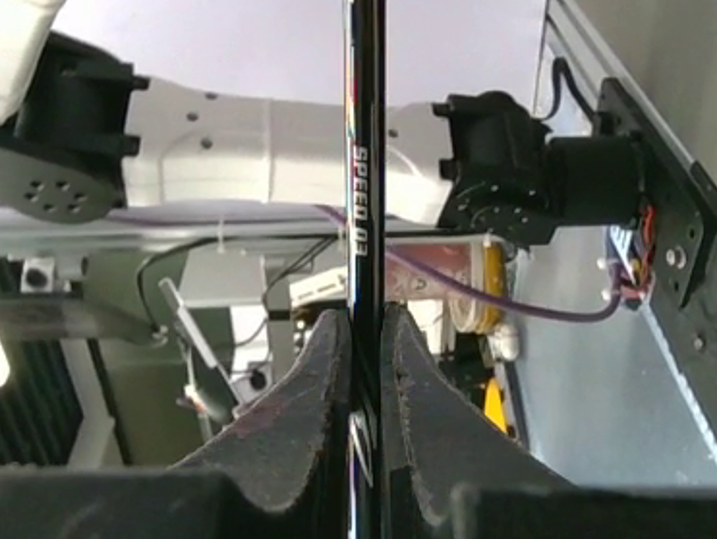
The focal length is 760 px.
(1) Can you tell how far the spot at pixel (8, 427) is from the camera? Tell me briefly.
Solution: 400 cm.
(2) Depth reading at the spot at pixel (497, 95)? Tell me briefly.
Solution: Roughly 49 cm.
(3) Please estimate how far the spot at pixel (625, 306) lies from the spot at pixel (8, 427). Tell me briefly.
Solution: Somewhere around 404 cm.
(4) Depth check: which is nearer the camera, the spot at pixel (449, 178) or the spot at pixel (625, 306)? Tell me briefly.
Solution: the spot at pixel (449, 178)
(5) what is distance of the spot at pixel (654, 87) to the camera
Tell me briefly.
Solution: Estimated at 50 cm.
